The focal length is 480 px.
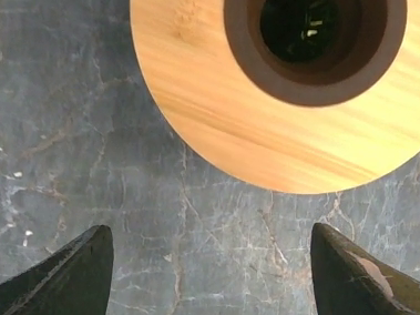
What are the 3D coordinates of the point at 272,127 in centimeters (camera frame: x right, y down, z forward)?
(2.1, -1.0, 16.0)

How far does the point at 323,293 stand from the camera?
0.13 meters

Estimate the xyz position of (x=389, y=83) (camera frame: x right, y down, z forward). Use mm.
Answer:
(61, -25, 162)

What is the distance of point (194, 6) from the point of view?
153 millimetres

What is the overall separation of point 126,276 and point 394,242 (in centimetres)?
15.4

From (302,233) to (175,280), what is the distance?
75 mm

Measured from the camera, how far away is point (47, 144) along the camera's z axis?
9.69 inches

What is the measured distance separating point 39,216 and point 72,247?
0.14 m

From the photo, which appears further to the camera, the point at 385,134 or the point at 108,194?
the point at 108,194

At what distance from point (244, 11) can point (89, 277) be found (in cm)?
9.3

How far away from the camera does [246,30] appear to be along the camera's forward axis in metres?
0.15

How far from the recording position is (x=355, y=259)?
110 millimetres

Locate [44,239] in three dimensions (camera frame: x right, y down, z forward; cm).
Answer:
(-8.7, 4.4, 25.2)

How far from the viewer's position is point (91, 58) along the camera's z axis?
243mm

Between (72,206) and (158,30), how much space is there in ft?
0.43

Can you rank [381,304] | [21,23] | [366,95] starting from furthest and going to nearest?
[21,23] → [366,95] → [381,304]

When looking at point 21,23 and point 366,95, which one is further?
point 21,23

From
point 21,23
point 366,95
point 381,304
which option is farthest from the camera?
point 21,23

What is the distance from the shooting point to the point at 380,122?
6.44 inches

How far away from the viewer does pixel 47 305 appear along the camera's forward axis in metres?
0.09

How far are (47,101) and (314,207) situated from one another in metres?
0.15

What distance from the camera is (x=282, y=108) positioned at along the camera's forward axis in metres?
0.16

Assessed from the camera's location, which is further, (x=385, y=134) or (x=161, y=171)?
(x=161, y=171)
